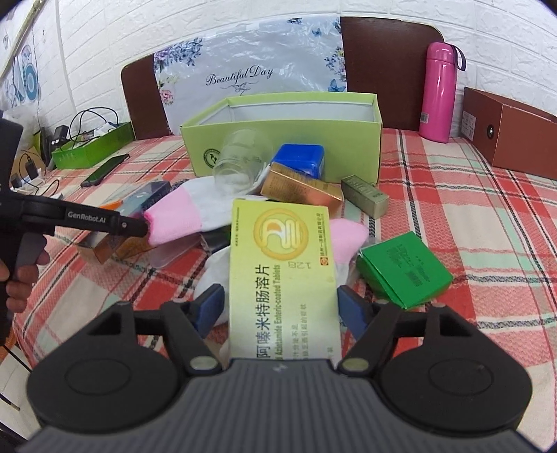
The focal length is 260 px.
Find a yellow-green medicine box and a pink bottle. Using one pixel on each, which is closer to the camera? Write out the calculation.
Yellow-green medicine box: pixel (282, 271), depth ≈ 13.3 cm
Pink bottle: pixel (440, 90), depth ≈ 35.5 cm
Comparison: 13.3 < 35.5
Closer to the camera: yellow-green medicine box
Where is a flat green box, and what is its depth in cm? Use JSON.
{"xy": [403, 268], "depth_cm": 18.1}
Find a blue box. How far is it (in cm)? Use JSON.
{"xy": [302, 158], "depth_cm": 27.9}
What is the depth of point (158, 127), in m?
0.670
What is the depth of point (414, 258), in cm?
18.9
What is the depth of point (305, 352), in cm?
11.5
